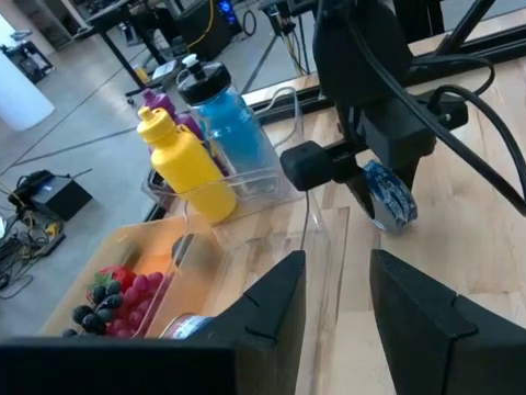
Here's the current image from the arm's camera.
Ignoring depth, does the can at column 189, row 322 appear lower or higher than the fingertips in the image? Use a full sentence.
The can at column 189, row 322 is lower in the image.
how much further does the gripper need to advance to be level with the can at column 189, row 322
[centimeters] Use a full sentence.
The axial distance from the jaws to the can at column 189, row 322 is 18.0 centimeters.
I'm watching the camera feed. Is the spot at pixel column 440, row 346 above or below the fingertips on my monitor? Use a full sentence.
In the photo, the spot at pixel column 440, row 346 is below the fingertips.
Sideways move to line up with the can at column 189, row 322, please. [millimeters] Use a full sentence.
The lateral move that lines the hand up with the can at column 189, row 322 is 124 millimeters left.
